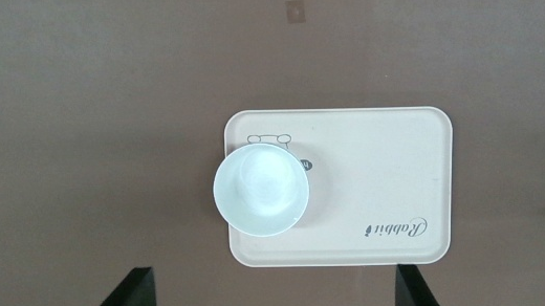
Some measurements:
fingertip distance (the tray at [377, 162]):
40.8 cm
